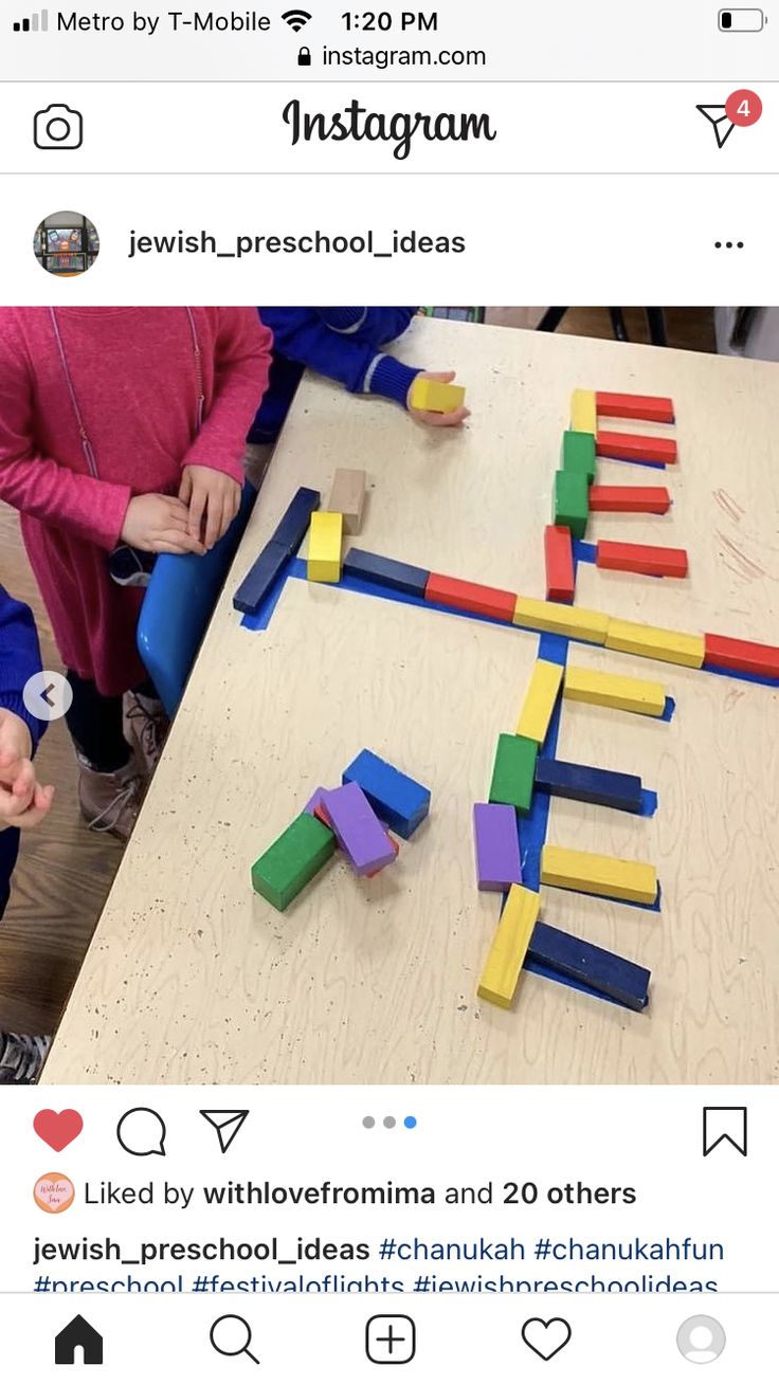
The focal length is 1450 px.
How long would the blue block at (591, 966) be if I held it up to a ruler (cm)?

8.8 cm

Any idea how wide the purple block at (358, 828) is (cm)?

3.1 cm

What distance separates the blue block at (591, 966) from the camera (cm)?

98.1 cm

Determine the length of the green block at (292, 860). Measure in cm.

6.6 cm

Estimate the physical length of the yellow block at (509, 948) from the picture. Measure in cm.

8.0 cm

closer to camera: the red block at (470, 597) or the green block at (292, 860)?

The green block

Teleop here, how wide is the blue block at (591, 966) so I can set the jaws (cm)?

2.7 cm

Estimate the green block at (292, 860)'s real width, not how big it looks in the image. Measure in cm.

3.5 cm

